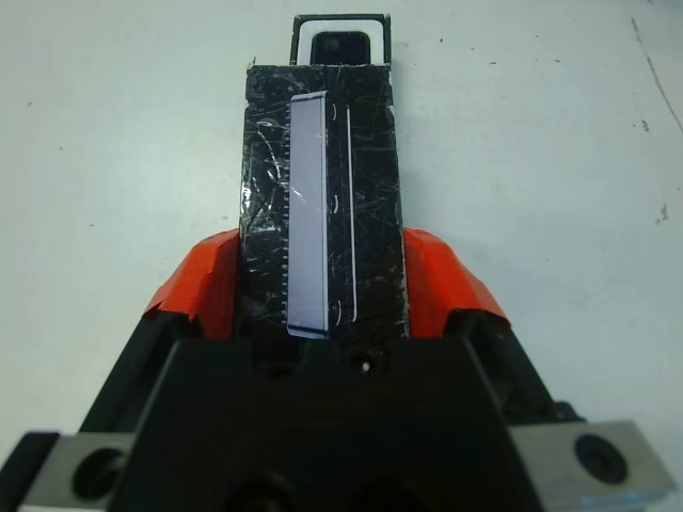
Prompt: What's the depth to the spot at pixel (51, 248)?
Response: 6.0 inches

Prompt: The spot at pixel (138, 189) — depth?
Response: 6.3 inches

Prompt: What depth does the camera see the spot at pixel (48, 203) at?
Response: 6.2 inches

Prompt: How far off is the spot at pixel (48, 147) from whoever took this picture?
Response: 6.5 inches

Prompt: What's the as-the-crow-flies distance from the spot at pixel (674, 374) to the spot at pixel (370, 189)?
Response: 6.6 inches

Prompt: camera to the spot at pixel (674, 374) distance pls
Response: 5.6 inches

